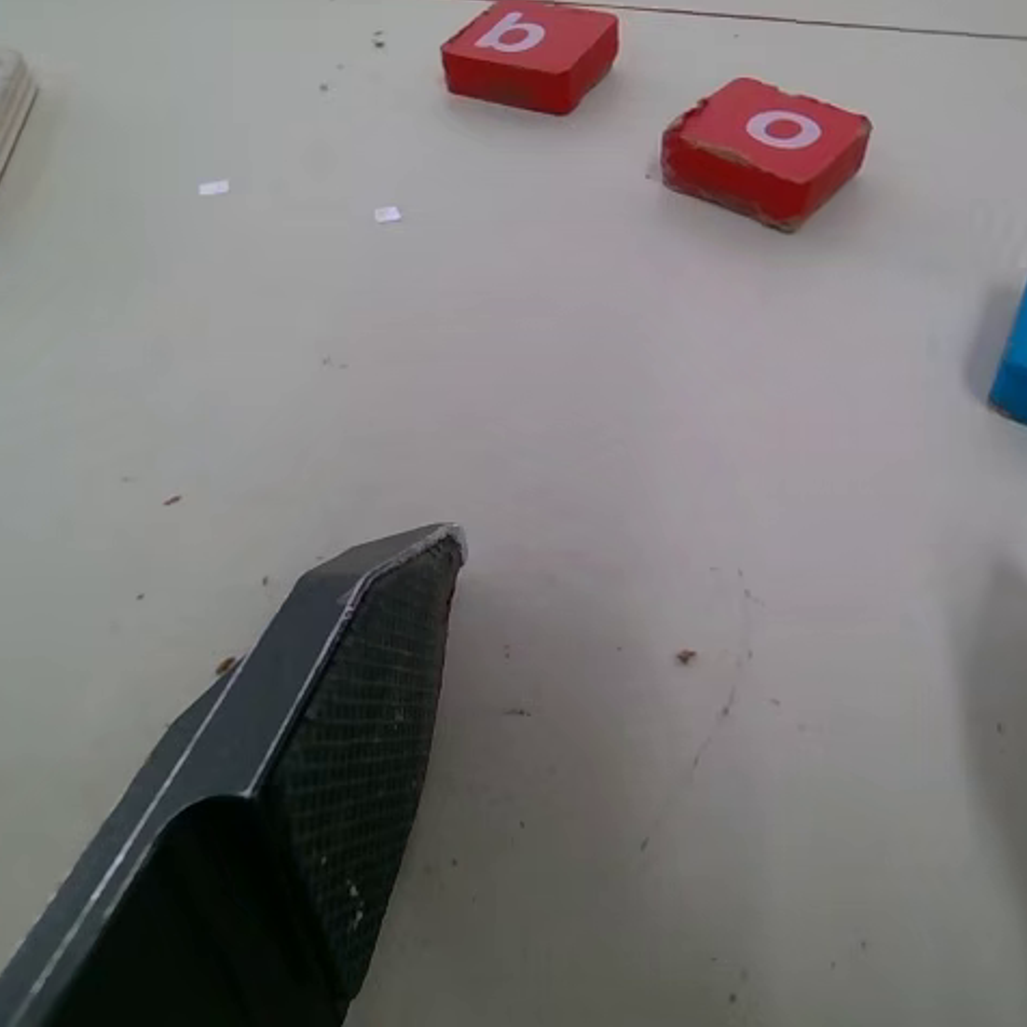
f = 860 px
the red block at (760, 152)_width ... 1.4 in
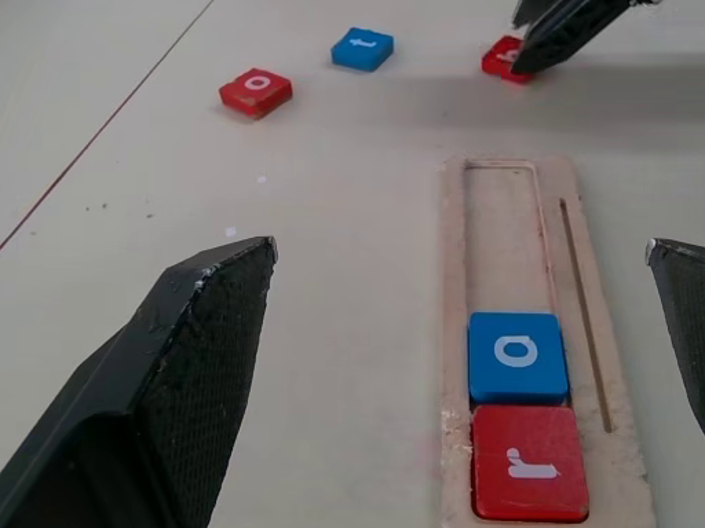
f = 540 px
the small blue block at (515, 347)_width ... 1.2 in
